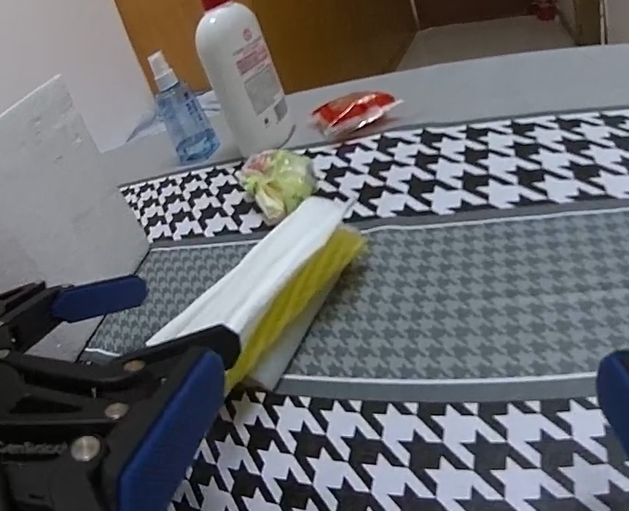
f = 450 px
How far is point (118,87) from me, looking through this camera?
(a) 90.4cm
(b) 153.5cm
(b)
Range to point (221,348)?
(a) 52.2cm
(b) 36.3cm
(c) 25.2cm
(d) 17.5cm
(d)
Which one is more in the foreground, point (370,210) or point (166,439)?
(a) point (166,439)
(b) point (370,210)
(a)
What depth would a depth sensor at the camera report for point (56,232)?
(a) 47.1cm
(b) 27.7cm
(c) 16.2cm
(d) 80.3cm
(b)
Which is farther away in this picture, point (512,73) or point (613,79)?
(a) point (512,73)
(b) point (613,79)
(a)
